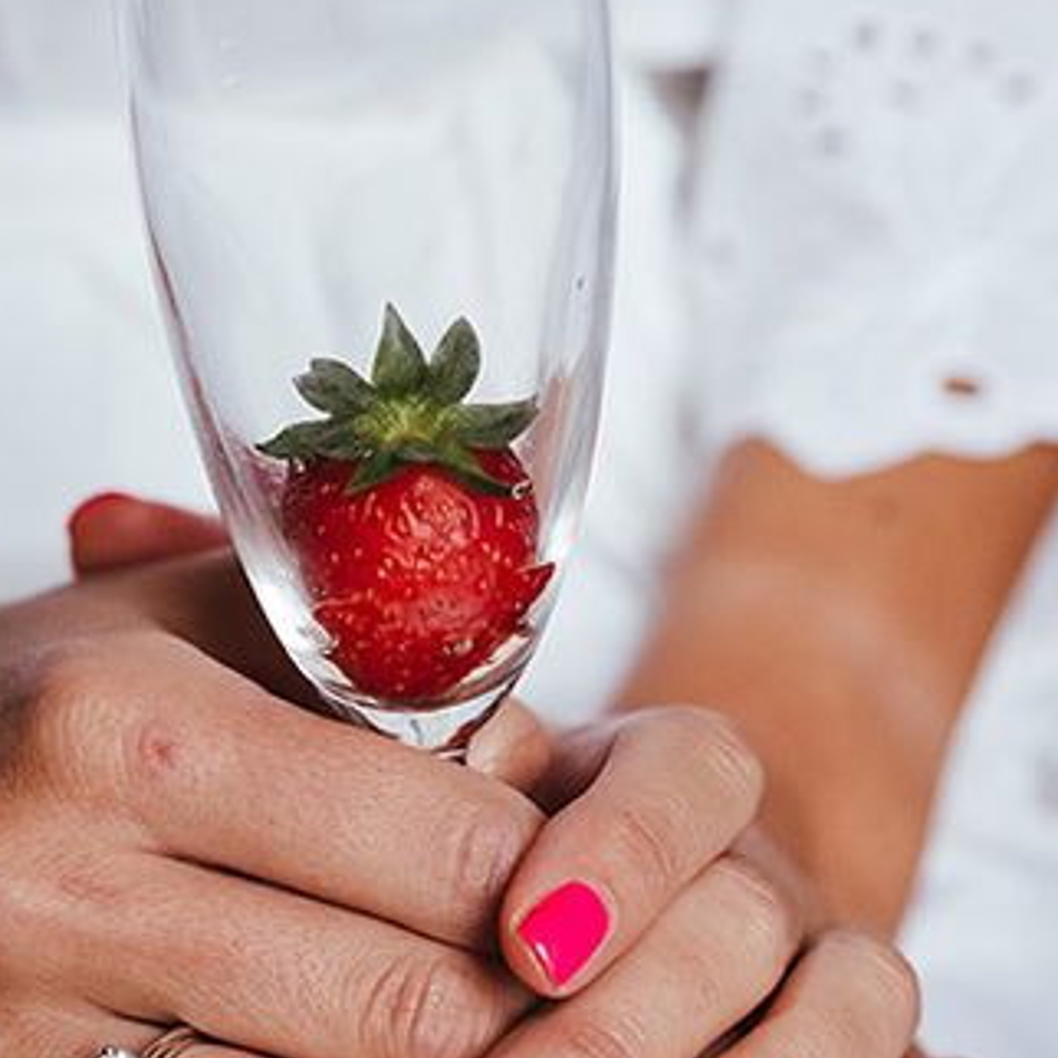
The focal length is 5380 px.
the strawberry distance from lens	590 millimeters
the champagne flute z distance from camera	576 millimeters
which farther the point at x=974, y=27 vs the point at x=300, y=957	the point at x=974, y=27
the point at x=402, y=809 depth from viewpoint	607 millimeters
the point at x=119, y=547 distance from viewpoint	676 millimeters
